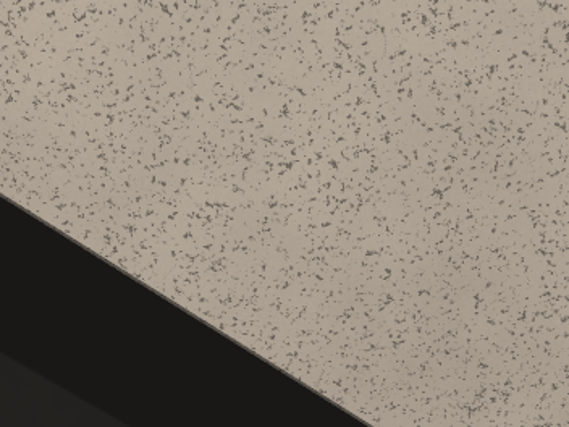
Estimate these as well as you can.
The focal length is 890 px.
- Find the distance between the spot at pixel (4,211) and the spot at pixel (446,211). [inches] Return JSON.
- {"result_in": 22.7}
- Tell me which of the spot at pixel (63,411) and the spot at pixel (299,290) is more distant from the lens. Return JSON.
- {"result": "spot at pixel (63,411)"}
- How far away from the viewer does the spot at pixel (33,181) sit? [inches] Return JSON.
- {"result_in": 7.8}
- From the camera, how far is the spot at pixel (62,257)? [inches] Return JSON.
- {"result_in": 28.5}
- Does the spot at pixel (446,211) lie farther from the camera than the spot at pixel (104,327)? Return JSON.
- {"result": false}
